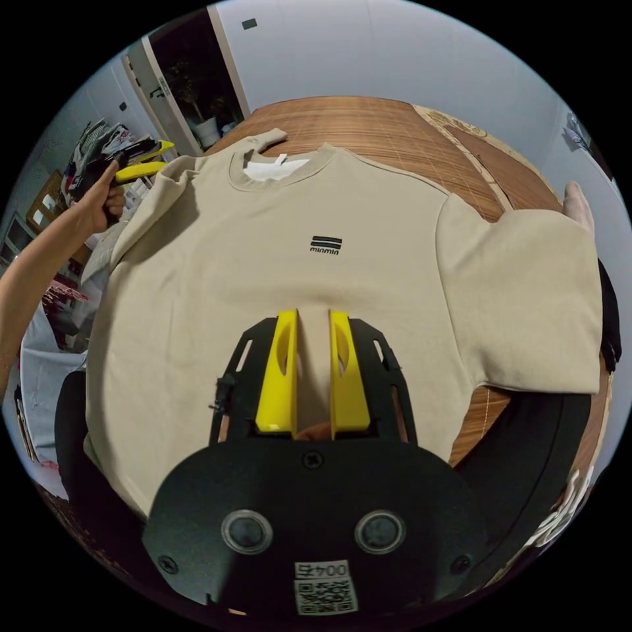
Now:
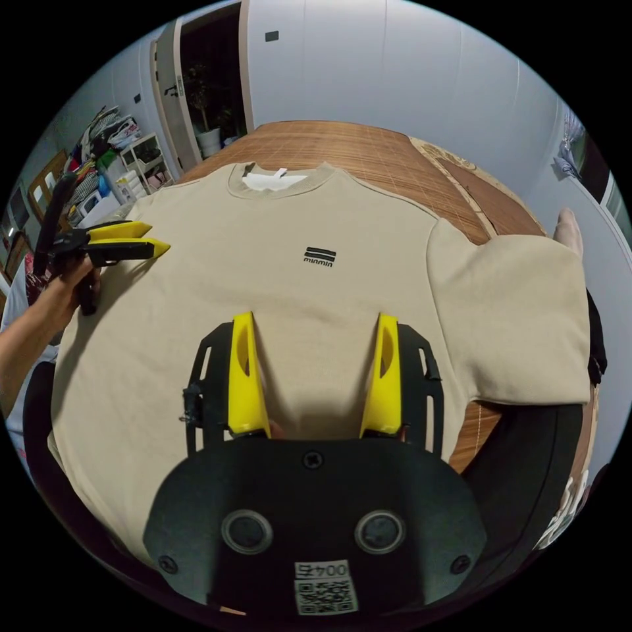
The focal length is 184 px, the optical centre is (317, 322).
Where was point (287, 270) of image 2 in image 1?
[295, 262]
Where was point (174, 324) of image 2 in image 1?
[195, 323]
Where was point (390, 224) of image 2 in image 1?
[396, 204]
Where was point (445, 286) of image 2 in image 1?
[454, 268]
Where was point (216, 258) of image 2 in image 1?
[227, 255]
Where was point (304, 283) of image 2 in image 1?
[312, 274]
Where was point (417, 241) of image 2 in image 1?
[426, 221]
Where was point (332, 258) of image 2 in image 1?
[338, 245]
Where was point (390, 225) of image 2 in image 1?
[397, 205]
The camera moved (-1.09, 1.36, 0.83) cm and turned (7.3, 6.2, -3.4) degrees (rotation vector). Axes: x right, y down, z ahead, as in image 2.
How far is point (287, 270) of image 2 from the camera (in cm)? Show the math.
Match in image 1: (295, 262)
Lens distortion: small
Corrected for the turn = (295, 262) rotated by (-7.3, -6.2, 3.4) degrees = (278, 284)
Disparity in y = 284 - 270 = 14 px
Pixels from centre = 284 - 322 = -38 px
Depth = (focal length * move down - pixels from centre * move ahead) / disparity = (184 * 1.36 - (-38) * 0.83) / 14 = (250.24 - (-31.54)) / 14 = 281.78 / 14 = 20.1 cm
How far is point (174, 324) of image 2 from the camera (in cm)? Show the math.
Match in image 1: (195, 323)
Lens distortion: too large to triangulate
Depth by eye ≈ 17.2 cm
